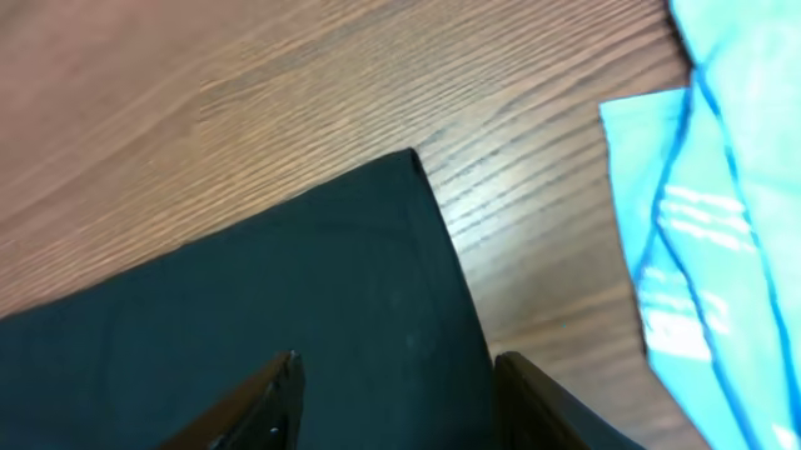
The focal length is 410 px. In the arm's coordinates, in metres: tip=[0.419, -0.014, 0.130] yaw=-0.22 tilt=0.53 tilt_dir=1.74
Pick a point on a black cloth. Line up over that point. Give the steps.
Black cloth: pixel (327, 280)
Going straight down, the gripper lands at: (450, 299)
Gap right in the image ≈ -0.074 m
Gap up in the image ≈ 0.009 m
Image right, in the arm's axes = (cos(yaw), sin(yaw)) = (cos(-0.22), sin(-0.22)) = (0.976, -0.218)
Image up, in the arm's axes = (-sin(yaw), cos(yaw)) = (0.218, 0.976)
Move = gap right × image right + gap up × image up = -0.074 × (0.976, -0.218) + 0.009 × (0.218, 0.976) = (-0.070, 0.025) m
New position = tip + move = (0.419, -0.014) + (-0.070, 0.025) = (0.349, 0.011) m
Length of the move = √((-0.070)² + 0.025²) = 0.074 m
Lined up to begin with (within 0.02 m)? 0.074 ≥ 0.02, so no
